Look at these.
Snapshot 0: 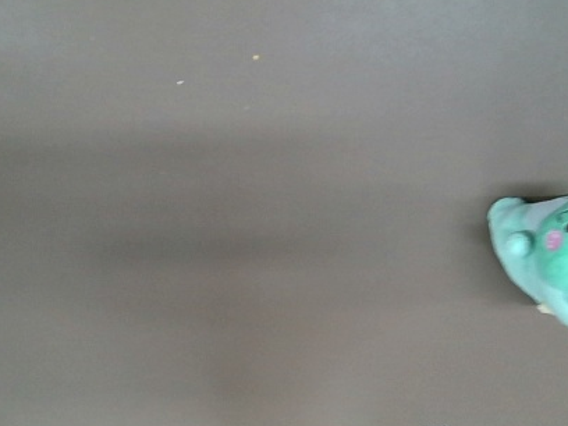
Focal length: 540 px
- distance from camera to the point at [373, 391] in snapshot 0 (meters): 0.639
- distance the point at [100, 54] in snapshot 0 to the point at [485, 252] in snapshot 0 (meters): 0.455
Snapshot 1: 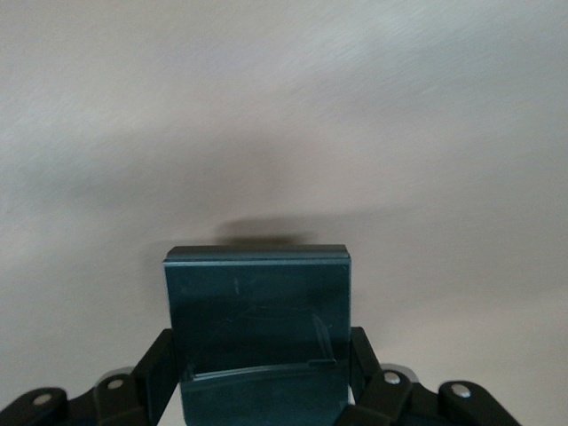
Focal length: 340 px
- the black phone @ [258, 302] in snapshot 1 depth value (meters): 0.124
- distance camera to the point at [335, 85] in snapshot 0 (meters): 0.549
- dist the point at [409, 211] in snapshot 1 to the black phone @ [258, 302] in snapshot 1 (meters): 0.089
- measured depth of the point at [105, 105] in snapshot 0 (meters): 0.577
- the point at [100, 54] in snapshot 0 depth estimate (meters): 0.564
